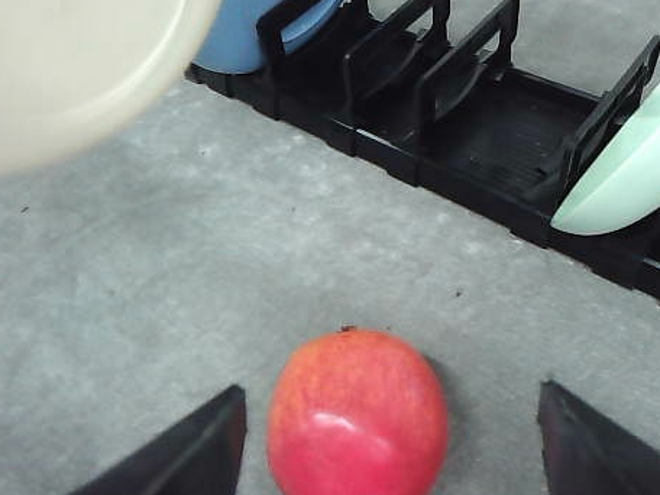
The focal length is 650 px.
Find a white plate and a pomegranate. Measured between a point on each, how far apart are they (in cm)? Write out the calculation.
White plate: at (64, 15), depth ~ 25.5 cm
Pomegranate: at (356, 413), depth ~ 24.7 cm
Gap in the image plane ~ 19.1 cm
Depth gap = 25.5 - 24.7 = 0.8 cm
Straight-line distance = sqrt(gap in the image plane**2 + depth gap**2) = sqrt(19.1**2 + 0.8**2) = 19.1 cm
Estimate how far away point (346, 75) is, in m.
0.387
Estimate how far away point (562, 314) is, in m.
0.345
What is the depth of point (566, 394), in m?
0.121
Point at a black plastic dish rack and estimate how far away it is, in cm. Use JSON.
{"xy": [491, 135], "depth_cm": 42.7}
